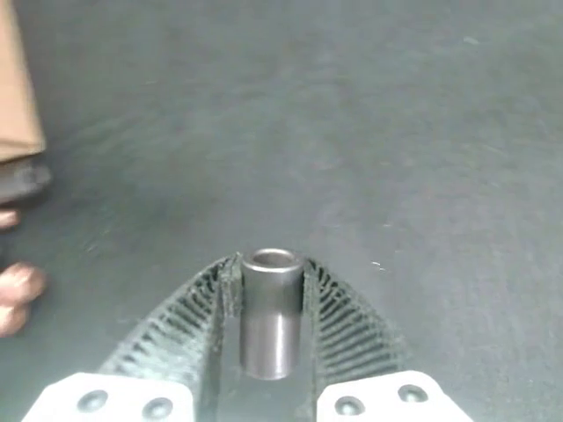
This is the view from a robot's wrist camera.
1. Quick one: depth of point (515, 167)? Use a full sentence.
Judging by eye, point (515, 167) is 201mm from the camera.
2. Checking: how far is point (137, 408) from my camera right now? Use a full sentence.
Point (137, 408) appears at a camera distance of 71mm.
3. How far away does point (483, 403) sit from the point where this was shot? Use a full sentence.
Relative to the camera, point (483, 403) sits at a depth of 206mm.
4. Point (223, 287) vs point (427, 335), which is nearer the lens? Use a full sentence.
Of point (427, 335) and point (223, 287), the one nearer the lens is point (223, 287).
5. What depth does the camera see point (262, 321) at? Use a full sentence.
Along the camera's viewing axis, point (262, 321) is 120mm out.
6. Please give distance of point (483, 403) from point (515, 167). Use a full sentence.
A string stretched from point (483, 403) to point (515, 167) would measure 122mm.
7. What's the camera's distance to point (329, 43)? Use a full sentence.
The distance from the camera to point (329, 43) is 203mm.
